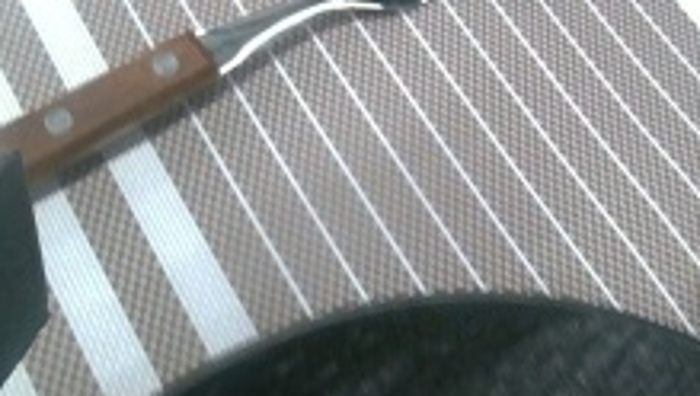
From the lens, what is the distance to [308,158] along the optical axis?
168 millimetres

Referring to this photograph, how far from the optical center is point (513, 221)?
0.17 meters

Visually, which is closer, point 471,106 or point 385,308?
point 385,308

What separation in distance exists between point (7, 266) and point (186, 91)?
0.09 m

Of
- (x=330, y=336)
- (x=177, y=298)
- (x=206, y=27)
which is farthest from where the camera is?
(x=206, y=27)

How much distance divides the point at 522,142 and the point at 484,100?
0.01 m

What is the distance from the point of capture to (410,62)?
0.18 meters

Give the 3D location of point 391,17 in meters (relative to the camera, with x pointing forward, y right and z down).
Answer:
(0.188, 0.011, -0.048)

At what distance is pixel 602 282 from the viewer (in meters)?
0.16

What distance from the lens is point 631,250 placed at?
169 mm

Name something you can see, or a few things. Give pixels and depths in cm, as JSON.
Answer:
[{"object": "striped woven placemat", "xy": [337, 193], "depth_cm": 16.5}, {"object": "wooden-handled steel fork", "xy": [193, 55], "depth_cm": 16.1}]

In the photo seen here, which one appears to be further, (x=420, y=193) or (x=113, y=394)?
(x=420, y=193)

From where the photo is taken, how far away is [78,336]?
143mm

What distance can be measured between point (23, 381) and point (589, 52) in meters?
0.16

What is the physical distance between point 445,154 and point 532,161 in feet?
0.07

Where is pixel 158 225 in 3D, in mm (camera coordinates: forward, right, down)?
(156, -43, 6)

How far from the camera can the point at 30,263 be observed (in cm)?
8.5

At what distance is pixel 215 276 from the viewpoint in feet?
0.50
